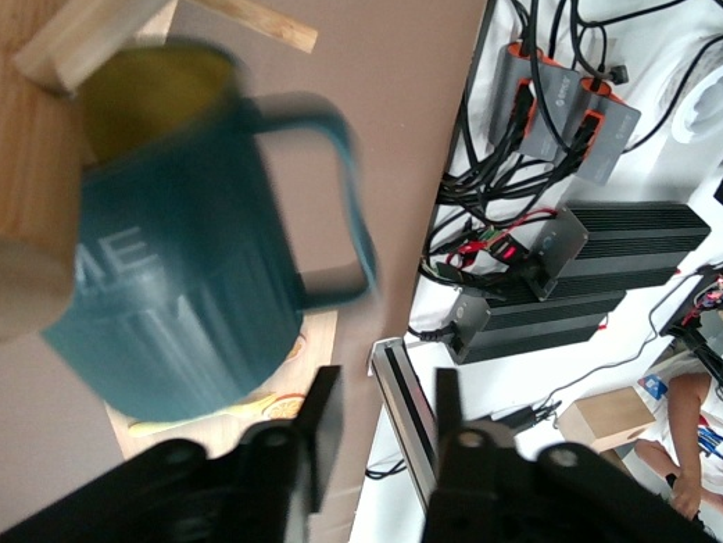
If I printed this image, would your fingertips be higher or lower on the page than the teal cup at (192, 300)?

The fingertips are lower in the image.

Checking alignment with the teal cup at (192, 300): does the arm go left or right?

Left, that's it.

